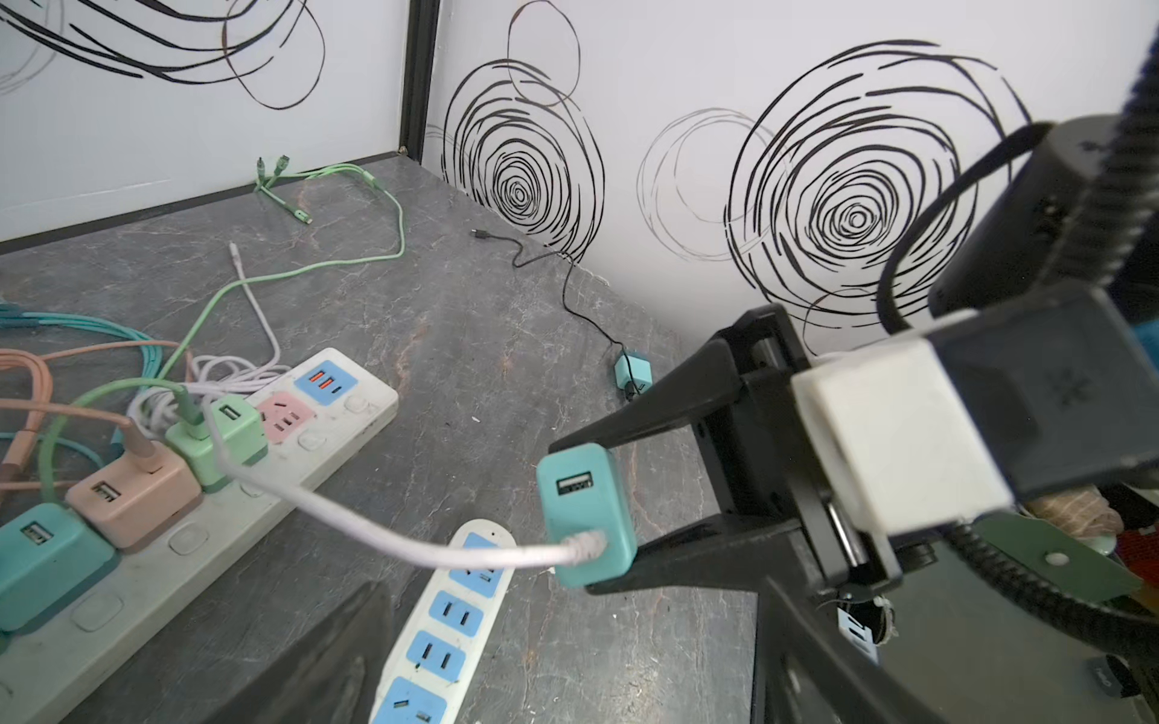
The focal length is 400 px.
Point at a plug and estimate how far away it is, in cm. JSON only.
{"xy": [130, 504], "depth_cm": 20.5}
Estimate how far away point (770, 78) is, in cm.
49.0
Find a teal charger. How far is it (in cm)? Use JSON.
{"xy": [577, 476], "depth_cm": 13.6}
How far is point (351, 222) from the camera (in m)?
0.519
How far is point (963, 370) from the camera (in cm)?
7.0
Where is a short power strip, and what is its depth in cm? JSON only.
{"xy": [134, 599], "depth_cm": 21.5}
